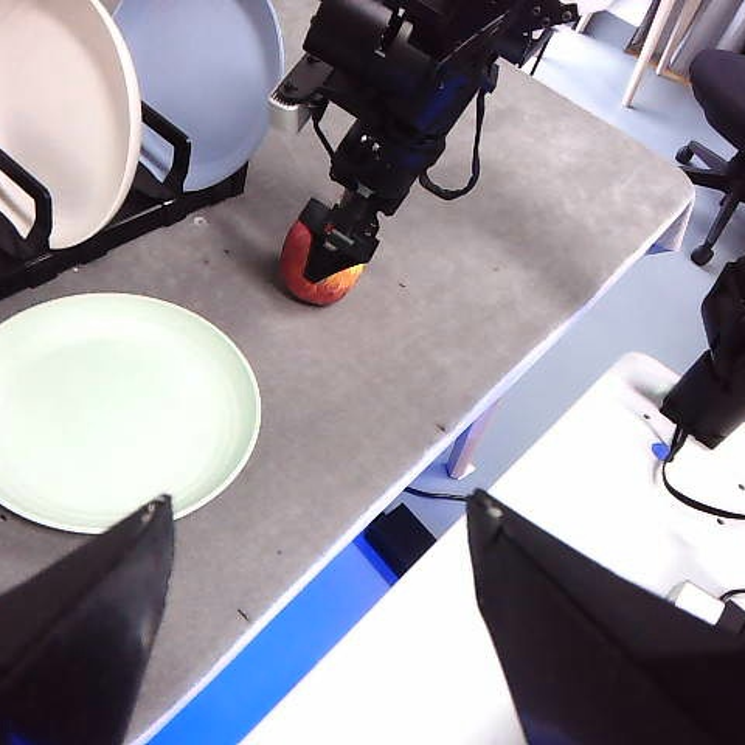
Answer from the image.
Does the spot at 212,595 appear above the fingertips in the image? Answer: no
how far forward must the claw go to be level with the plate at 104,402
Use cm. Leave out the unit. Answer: 34
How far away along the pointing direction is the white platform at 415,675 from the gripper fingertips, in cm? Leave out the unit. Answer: 23
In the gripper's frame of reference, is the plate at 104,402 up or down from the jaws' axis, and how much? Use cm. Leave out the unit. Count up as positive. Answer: -12
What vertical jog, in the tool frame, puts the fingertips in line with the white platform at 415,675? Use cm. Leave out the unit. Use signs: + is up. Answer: -26
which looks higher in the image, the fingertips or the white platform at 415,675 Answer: the fingertips
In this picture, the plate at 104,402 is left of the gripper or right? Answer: left
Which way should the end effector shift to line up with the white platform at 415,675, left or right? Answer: right
